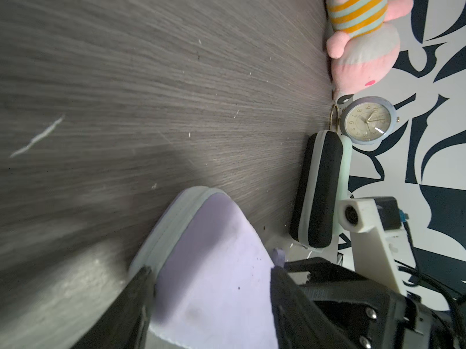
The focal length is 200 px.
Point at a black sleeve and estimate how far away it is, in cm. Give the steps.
Pixel: (320, 187)
Endpoints: (309, 245), (323, 131)
Span in the image = sqrt((323 - 309)**2 + (245 - 131)**2) = 115 px
Physical span ~ 16.3 cm
Depth = focal length * physical span / span in the image = 200 * 16.3 / 115 = 28.3 cm
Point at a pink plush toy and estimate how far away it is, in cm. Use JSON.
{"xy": [359, 45], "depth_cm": 31.4}
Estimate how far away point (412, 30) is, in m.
0.511
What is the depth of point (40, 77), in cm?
7.9
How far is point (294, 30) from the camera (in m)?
0.238
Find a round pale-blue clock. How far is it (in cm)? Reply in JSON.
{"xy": [367, 121], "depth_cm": 37.8}
